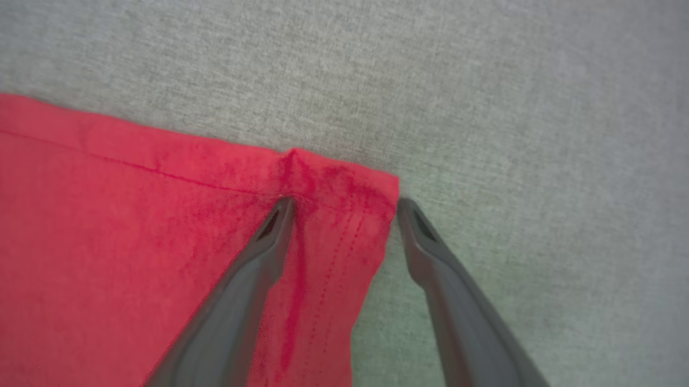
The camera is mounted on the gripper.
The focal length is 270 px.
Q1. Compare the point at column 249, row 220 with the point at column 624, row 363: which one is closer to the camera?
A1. the point at column 249, row 220

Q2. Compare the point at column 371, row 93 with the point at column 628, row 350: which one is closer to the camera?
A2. the point at column 371, row 93

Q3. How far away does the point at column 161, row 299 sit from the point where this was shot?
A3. 9.3 cm

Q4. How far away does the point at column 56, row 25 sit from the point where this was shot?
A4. 8.5 cm

